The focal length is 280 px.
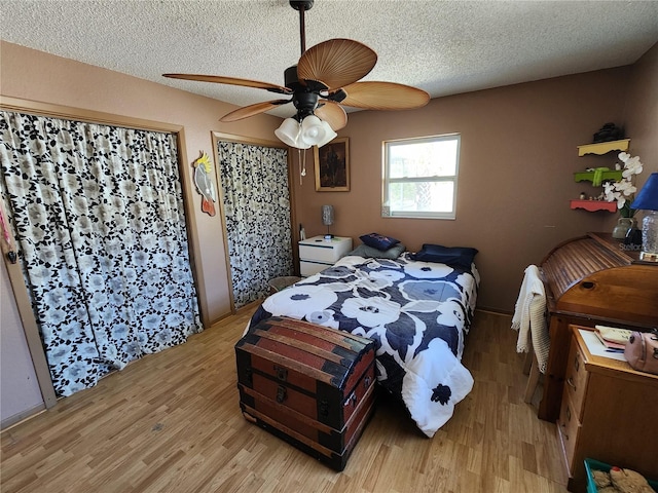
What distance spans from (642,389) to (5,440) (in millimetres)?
3474

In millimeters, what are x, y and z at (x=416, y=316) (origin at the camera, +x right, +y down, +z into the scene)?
(594, 476, 1908)

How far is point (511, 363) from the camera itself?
2.34 metres

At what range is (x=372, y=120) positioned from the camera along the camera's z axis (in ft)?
11.5

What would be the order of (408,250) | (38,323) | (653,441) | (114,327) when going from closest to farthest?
1. (653,441)
2. (38,323)
3. (114,327)
4. (408,250)

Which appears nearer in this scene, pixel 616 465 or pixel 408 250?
pixel 616 465

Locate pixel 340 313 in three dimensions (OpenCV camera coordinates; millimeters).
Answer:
(82, 469, 1967)

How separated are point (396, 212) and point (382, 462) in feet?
8.85

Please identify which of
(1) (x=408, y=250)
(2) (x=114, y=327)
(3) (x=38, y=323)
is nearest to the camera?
(3) (x=38, y=323)

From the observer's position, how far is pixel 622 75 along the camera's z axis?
2346 mm

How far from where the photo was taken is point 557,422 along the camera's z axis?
5.63 ft

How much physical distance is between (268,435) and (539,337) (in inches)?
70.2

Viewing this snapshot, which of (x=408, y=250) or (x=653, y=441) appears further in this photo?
(x=408, y=250)

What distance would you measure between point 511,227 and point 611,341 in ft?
5.93

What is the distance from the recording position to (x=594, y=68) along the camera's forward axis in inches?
93.7

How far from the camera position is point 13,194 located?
71.4 inches

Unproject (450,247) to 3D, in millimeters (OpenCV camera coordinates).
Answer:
(1420, 6, 3295)

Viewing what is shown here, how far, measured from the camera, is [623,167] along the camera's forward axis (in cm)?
230

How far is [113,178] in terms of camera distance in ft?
7.47

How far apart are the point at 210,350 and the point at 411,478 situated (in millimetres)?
1998

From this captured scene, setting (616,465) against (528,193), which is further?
(528,193)

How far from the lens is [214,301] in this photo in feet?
10.4

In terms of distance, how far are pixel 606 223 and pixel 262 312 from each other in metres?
3.10
